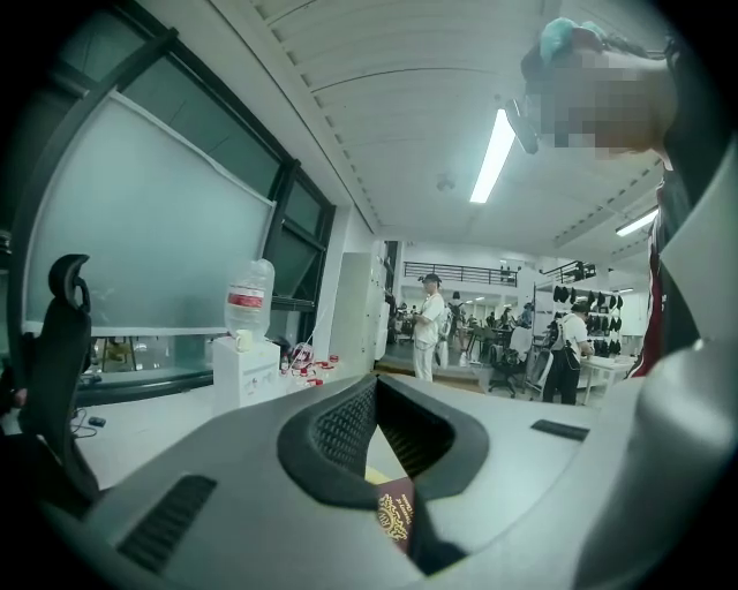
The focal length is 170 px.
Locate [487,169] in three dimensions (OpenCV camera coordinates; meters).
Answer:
(1.073, -1.138, 1.242)

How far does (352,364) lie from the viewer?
2.037 metres

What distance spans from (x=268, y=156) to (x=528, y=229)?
4.000m

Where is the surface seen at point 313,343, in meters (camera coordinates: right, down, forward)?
(-0.764, 0.680, 2.190)

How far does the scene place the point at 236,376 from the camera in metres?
0.696

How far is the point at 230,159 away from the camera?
3.246ft

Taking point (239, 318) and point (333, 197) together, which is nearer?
point (239, 318)

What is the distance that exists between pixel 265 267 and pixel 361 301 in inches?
52.94

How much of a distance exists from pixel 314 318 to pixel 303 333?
10.23 inches

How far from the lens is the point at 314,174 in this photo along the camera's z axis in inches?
70.21

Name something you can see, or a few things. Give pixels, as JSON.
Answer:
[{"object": "maroon book", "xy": [394, 517]}]

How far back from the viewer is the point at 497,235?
2.818m

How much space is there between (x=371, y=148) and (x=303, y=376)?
8.034ft

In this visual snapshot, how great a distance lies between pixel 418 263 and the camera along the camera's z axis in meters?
5.334

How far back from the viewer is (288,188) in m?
1.509

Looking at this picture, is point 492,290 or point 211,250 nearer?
point 211,250

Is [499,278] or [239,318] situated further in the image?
[499,278]

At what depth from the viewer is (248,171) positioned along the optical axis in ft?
3.915
